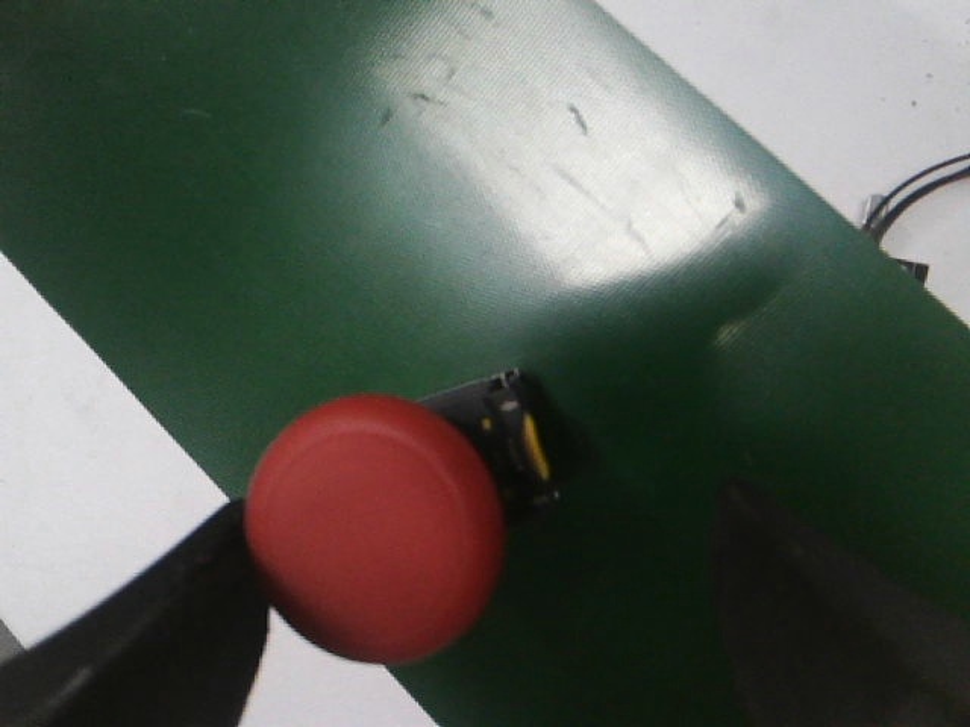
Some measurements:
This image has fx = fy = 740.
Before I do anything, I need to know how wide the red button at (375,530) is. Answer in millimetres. 33 millimetres
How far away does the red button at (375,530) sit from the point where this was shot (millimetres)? 96 millimetres
